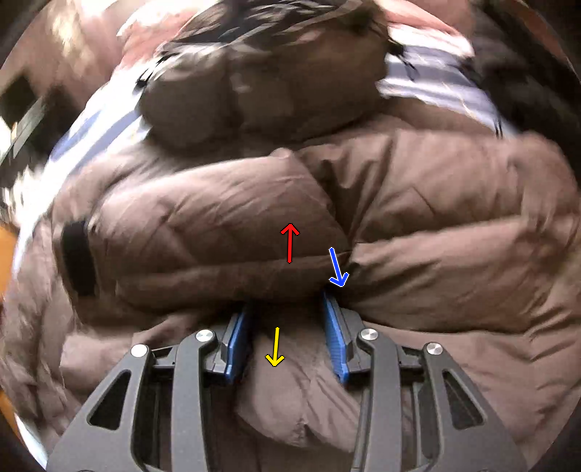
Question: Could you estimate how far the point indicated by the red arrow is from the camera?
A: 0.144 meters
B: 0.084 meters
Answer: B

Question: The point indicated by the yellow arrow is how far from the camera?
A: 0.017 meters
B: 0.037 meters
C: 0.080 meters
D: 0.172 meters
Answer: C

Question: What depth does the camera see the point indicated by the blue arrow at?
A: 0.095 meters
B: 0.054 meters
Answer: A

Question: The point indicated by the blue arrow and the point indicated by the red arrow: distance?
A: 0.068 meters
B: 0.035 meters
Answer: B

